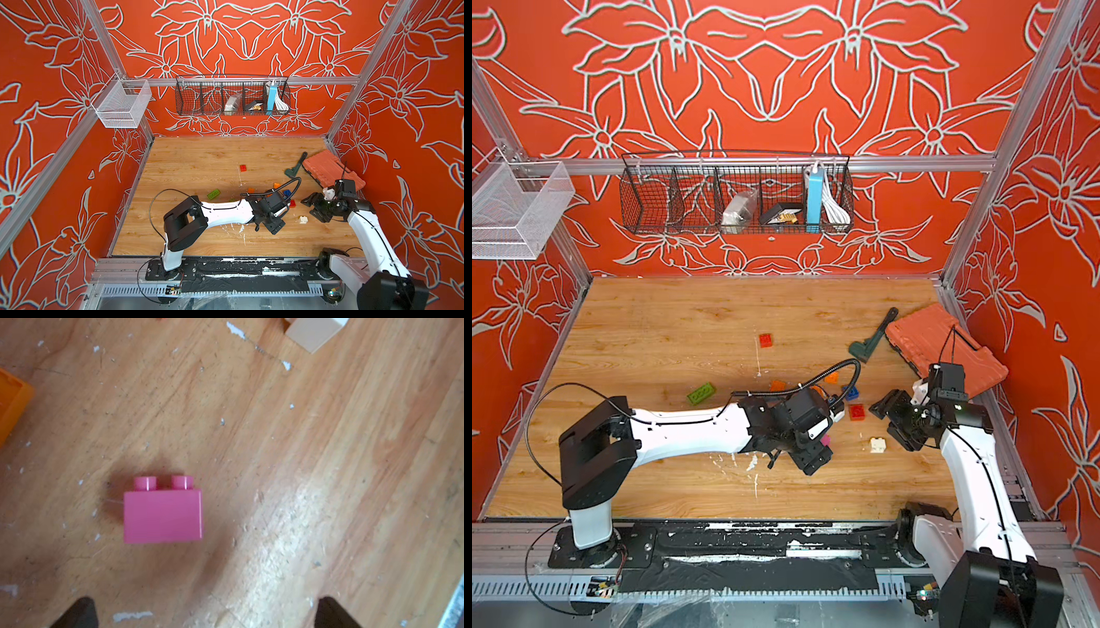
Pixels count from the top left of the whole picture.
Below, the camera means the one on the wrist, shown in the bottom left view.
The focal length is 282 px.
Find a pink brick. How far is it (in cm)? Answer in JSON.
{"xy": [163, 515], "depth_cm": 11.5}
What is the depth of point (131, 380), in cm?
14.7
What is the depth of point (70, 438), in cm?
14.2
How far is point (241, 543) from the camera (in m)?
0.149
